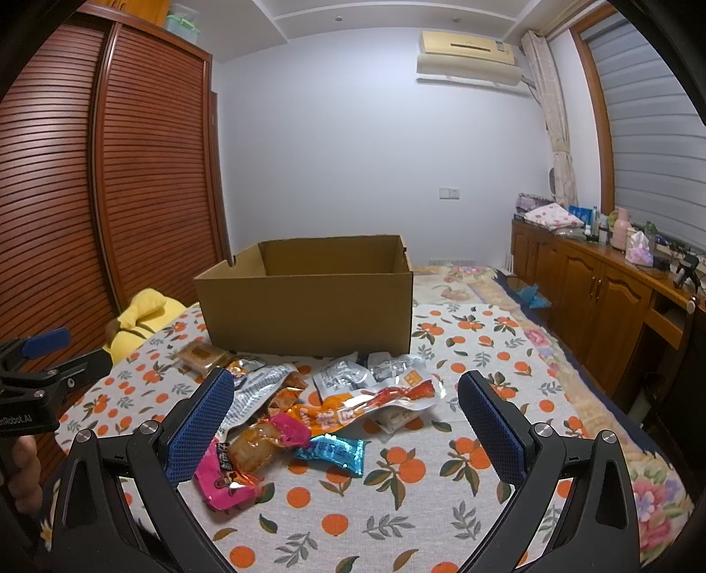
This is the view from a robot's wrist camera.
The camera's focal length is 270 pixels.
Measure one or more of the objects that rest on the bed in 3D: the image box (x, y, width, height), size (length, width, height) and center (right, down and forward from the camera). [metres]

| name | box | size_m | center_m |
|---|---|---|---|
| blue snack packet | [294, 433, 71, 44] | [0.060, 0.029, 0.022] | [-0.020, 0.150, 0.205] |

